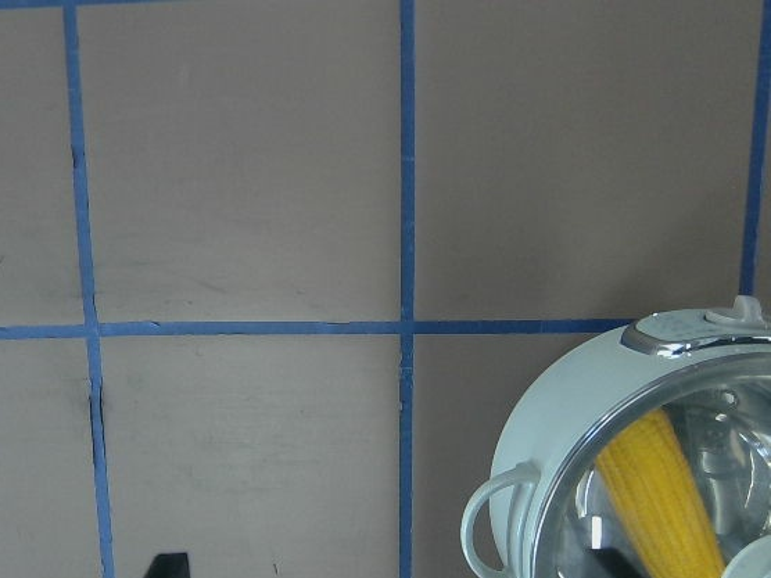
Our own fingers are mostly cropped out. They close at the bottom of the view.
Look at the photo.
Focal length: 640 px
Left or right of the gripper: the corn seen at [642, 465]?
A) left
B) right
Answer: B
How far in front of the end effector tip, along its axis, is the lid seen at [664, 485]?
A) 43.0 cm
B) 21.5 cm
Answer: B
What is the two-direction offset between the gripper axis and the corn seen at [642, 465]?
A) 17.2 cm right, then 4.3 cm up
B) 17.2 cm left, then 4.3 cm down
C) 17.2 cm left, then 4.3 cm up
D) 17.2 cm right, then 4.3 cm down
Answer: D
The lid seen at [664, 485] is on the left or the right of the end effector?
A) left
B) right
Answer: B
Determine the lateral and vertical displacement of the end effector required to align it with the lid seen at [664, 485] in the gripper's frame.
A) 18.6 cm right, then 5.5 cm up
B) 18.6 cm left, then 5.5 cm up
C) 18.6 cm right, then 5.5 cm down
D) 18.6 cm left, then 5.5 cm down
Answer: C
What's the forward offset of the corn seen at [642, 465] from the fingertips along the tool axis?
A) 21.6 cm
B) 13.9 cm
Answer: A
